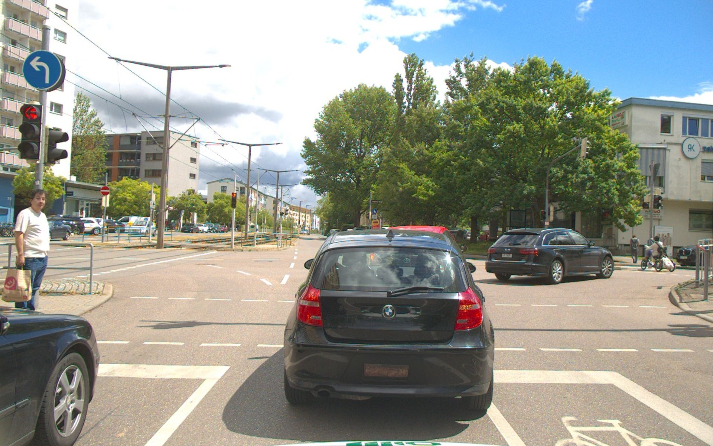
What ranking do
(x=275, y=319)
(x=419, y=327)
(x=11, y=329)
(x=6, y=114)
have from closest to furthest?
1. (x=11, y=329)
2. (x=419, y=327)
3. (x=275, y=319)
4. (x=6, y=114)

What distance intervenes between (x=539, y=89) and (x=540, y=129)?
6.35 m

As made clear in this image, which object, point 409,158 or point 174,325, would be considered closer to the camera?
point 174,325

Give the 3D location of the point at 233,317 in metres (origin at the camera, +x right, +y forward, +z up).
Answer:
(-2.04, 9.47, -1.47)

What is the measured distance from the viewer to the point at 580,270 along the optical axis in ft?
55.8

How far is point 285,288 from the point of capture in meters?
13.5

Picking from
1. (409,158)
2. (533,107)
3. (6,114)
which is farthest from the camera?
(6,114)

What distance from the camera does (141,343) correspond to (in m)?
7.29

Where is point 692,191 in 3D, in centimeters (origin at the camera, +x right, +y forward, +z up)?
(2377, 4311, 190)

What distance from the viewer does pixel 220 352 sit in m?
6.89

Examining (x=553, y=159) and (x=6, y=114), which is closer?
(x=553, y=159)

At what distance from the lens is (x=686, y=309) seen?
11.0m

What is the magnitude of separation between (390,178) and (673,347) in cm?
4463

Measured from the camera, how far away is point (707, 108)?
4328 centimetres

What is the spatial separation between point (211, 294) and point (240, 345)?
16.4ft

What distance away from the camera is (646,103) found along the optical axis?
139ft

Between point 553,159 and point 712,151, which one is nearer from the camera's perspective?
point 553,159

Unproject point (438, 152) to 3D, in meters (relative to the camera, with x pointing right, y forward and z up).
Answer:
(5.90, 46.47, 4.96)

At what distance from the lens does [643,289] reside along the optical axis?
47.7ft

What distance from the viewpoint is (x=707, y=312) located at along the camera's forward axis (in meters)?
10.5

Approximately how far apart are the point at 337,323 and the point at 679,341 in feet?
19.1

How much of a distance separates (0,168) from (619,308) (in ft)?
226

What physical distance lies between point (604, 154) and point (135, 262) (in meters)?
28.2
